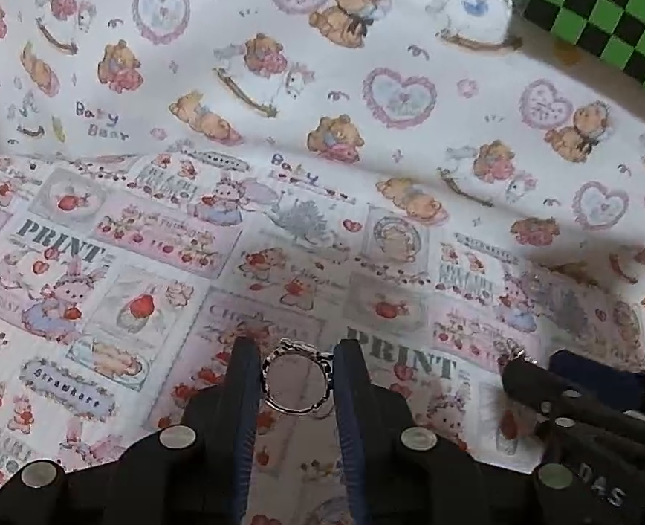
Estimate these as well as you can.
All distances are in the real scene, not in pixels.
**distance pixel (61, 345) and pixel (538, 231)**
Approximately 0.262 meters.

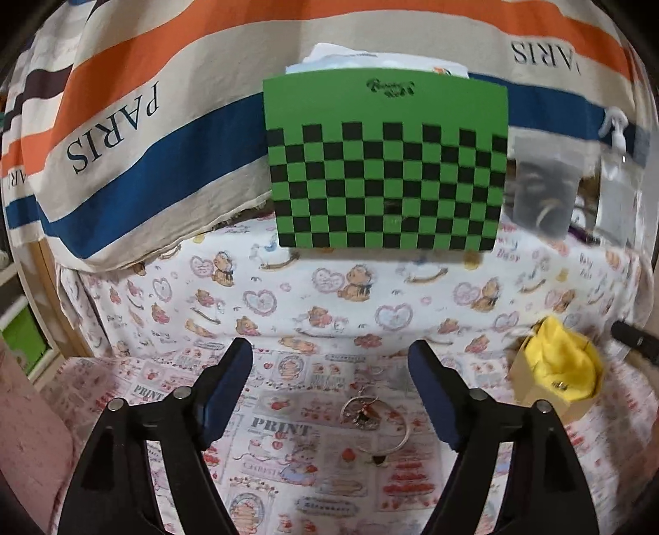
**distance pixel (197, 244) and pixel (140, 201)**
Approximately 0.078 meters.

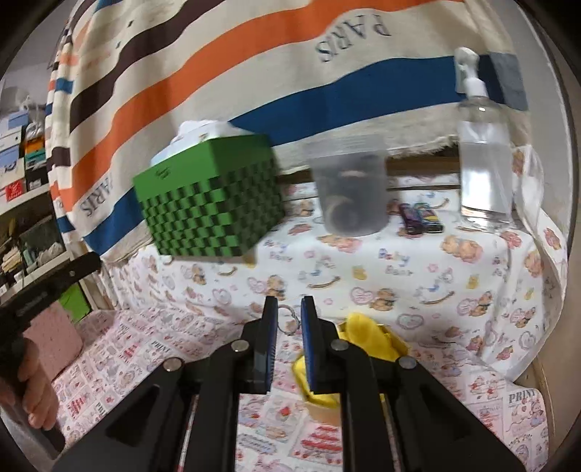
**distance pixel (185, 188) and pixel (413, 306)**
Approximately 0.290 meters.

